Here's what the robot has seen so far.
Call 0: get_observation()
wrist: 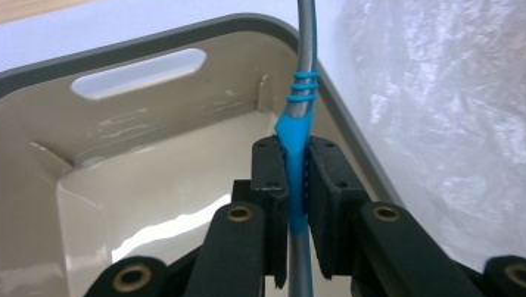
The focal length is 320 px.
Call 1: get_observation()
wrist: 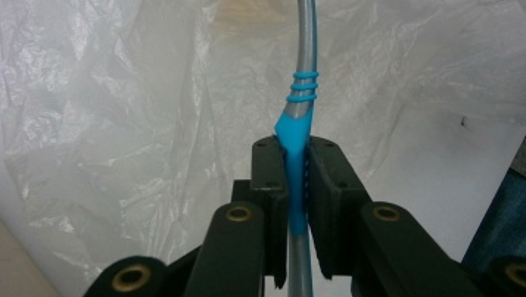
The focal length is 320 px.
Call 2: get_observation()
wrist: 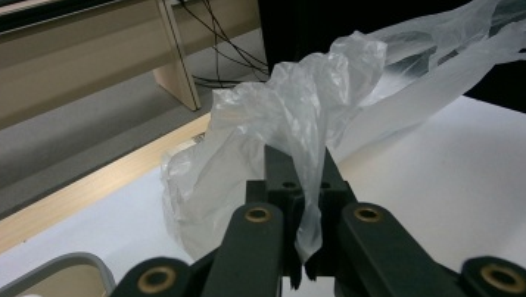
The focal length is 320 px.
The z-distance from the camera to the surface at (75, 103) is 231.1 cm.
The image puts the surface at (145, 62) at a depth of 162.9 cm.
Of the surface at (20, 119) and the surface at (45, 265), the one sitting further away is the surface at (20, 119).
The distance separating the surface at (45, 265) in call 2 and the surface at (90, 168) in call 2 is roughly 158.5 cm.
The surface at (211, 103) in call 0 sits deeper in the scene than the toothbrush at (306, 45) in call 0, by 16.4 cm.
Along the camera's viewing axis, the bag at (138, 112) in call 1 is 23.4 cm out.
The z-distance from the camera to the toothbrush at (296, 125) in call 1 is 8.6 cm.
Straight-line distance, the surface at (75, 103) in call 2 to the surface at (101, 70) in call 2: 98.8 cm.
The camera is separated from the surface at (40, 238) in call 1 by 20.9 cm.
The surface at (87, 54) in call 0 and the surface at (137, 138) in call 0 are 8.0 cm apart.
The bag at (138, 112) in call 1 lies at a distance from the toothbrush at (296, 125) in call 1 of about 17.9 cm.
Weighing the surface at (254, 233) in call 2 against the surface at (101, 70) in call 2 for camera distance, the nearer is the surface at (254, 233) in call 2.
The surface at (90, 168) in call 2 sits 166.3 cm from the camera.
